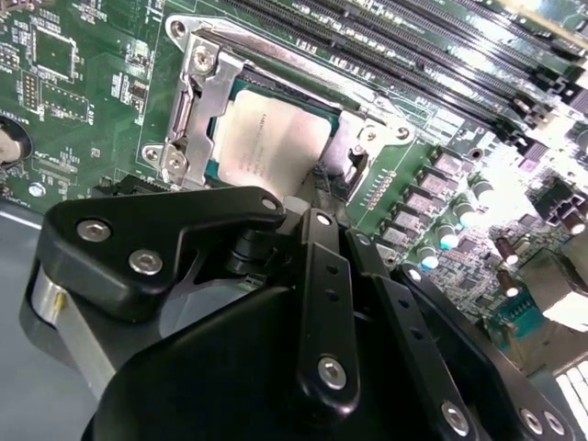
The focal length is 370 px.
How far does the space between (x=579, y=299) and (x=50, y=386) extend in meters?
0.314

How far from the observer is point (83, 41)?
0.139 metres

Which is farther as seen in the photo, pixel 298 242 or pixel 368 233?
pixel 368 233

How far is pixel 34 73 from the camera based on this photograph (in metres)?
0.148

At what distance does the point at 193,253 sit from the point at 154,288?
2.6 centimetres

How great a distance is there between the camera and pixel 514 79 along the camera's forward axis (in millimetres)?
128

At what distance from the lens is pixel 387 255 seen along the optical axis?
0.181 metres

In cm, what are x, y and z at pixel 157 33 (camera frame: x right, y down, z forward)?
(-5.0, -6.9, 13.4)

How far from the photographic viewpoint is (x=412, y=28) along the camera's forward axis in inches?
4.83

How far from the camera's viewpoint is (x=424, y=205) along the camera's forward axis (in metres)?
0.159

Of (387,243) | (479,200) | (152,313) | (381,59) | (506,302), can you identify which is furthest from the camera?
(506,302)

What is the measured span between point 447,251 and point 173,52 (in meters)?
0.151

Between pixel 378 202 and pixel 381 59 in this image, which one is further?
pixel 378 202

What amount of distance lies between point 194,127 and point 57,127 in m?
0.067

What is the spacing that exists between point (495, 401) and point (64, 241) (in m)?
0.098

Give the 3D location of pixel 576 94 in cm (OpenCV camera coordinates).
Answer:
(9.1, -4.0, 11.5)

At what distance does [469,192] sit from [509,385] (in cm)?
9.4

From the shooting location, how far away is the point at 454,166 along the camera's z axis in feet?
0.479

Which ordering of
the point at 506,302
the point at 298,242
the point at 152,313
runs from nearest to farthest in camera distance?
the point at 152,313, the point at 298,242, the point at 506,302

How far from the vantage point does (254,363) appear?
68 mm

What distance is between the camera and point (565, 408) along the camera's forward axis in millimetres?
162

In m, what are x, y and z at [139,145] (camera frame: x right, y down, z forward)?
(-0.069, -0.033, 0.163)

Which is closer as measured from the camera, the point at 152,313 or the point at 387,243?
the point at 152,313
